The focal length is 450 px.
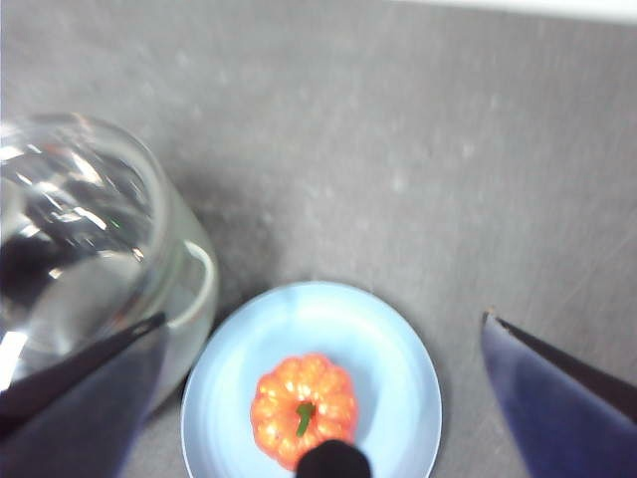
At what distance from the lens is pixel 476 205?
459 mm

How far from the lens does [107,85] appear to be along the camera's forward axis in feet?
2.006

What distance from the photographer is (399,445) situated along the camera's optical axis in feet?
1.129

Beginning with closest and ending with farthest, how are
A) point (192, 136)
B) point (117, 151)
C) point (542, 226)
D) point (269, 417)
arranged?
point (269, 417) < point (117, 151) < point (542, 226) < point (192, 136)

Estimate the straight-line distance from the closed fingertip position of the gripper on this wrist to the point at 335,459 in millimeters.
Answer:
76

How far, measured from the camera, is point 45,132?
36.8 centimetres

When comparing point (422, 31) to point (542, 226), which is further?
point (422, 31)

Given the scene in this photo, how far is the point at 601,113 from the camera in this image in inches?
20.10

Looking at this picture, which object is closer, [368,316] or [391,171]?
[368,316]

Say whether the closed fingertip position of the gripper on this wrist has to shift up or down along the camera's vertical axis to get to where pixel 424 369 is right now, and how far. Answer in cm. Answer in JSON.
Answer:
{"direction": "down", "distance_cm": 8.0}

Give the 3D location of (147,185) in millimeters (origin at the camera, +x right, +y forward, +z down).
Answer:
(-136, 343, -40)

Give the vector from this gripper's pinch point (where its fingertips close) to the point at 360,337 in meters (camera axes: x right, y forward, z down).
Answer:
(0.030, 0.256, 0.061)

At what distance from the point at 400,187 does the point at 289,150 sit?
0.453 feet

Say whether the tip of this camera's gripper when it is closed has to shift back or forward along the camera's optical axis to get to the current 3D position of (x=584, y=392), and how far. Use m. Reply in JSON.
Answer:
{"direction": "back", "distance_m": 0.047}

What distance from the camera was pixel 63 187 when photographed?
0.403 meters

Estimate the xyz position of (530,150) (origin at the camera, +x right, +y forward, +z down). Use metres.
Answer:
(0.221, 0.491, -0.095)

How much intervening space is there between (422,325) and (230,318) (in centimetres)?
16.8

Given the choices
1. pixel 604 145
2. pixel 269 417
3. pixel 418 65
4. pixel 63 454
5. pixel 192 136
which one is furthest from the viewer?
pixel 418 65

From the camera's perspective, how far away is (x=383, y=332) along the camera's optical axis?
385 millimetres

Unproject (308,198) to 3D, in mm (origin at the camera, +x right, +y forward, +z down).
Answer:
(-20, 482, -42)

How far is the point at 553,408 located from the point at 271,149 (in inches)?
18.29

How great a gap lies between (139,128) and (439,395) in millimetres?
463

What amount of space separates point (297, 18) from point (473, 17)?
0.249 metres

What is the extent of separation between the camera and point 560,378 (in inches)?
3.67

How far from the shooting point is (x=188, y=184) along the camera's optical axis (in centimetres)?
50.6

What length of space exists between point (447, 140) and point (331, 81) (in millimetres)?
175
